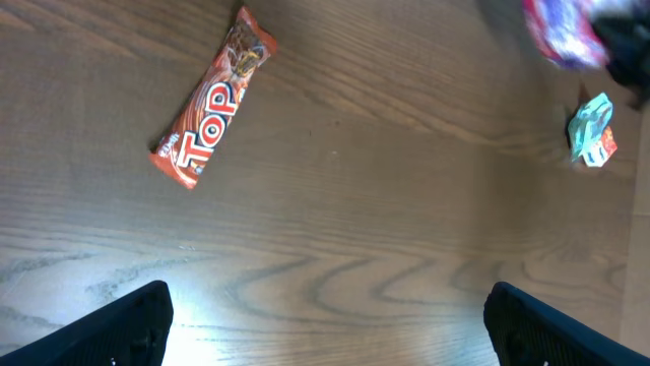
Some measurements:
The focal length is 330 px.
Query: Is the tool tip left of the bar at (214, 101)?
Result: nope
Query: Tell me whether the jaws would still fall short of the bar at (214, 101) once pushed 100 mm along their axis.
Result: yep
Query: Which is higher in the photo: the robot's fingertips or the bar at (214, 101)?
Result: the bar at (214, 101)
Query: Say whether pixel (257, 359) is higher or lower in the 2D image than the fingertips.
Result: lower
